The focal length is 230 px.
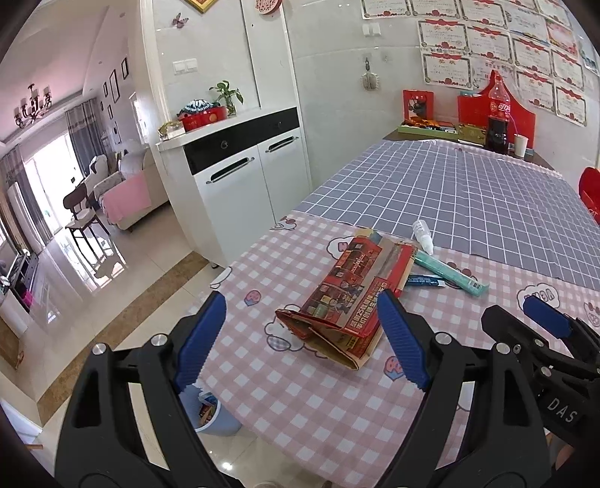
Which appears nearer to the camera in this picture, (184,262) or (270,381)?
(270,381)

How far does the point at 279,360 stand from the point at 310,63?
156.1 centimetres

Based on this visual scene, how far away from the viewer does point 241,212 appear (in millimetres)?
1236

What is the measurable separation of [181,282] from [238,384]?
1.410m

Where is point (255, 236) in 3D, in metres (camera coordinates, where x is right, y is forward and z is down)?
(-0.278, 1.379, 0.031)

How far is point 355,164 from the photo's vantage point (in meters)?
0.625

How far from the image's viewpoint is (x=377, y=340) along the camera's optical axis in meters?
0.206

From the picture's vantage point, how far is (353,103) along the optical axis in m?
1.225

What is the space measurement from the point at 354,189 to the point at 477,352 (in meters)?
0.457

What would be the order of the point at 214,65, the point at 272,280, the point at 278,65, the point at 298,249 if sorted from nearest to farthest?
the point at 272,280, the point at 298,249, the point at 214,65, the point at 278,65

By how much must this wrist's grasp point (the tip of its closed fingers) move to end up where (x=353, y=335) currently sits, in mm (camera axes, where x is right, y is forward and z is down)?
(47, 62, 60)

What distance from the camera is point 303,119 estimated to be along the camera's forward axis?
147.5cm

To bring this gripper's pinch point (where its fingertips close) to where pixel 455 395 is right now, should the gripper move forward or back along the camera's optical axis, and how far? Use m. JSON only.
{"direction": "back", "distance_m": 0.088}

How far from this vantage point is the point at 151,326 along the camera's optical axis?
107.2 centimetres

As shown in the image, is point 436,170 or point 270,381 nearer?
point 270,381

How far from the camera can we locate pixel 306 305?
256mm

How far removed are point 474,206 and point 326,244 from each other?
1.063 ft

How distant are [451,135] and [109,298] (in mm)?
2433

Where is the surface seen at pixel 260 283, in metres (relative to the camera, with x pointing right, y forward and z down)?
(-0.055, 0.304, 0.070)

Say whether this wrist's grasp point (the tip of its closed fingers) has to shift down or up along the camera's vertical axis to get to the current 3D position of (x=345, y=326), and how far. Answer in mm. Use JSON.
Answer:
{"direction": "down", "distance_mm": 62}

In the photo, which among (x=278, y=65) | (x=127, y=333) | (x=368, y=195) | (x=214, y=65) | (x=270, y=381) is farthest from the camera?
(x=278, y=65)

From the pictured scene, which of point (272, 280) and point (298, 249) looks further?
point (298, 249)

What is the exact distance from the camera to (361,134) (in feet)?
4.320

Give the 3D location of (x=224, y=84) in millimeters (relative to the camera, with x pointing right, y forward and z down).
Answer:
(-456, 1106, -863)

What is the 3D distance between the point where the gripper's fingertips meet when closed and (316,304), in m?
0.129

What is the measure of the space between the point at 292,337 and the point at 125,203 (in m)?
2.617

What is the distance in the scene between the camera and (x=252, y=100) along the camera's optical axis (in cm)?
148.6
